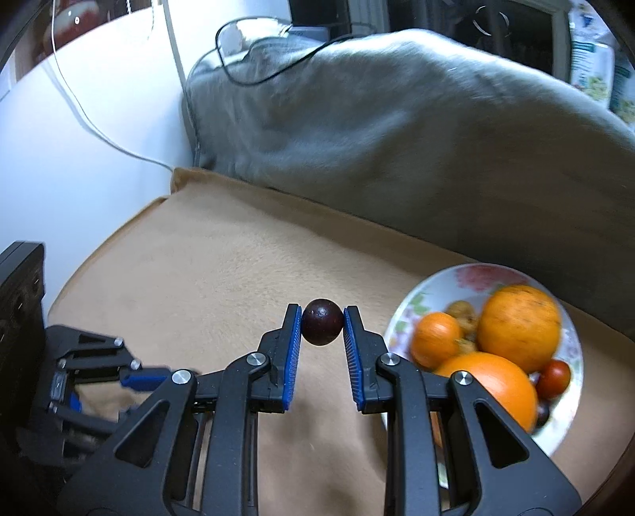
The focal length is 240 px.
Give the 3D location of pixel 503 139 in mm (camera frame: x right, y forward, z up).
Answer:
(123, 115, 75)

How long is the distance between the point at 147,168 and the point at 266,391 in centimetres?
45.3

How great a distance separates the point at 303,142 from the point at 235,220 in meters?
0.141

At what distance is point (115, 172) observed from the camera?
297 mm

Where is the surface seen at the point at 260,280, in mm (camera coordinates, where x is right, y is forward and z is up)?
(-57, 237, -28)

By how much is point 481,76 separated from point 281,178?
0.226 meters

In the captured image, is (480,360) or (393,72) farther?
(393,72)

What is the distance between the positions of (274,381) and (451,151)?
0.568ft

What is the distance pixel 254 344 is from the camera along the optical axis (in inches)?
7.48

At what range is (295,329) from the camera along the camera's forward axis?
0.097m

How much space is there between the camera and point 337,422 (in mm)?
139

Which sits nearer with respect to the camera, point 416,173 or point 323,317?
point 323,317

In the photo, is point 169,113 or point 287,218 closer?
point 287,218

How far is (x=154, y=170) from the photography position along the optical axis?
36.1 cm

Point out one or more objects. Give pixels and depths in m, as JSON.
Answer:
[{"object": "dark round fruit", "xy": [322, 322], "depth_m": 0.112}]

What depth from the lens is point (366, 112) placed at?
171 mm

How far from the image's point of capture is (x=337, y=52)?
160mm

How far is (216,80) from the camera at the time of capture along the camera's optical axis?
26.6cm
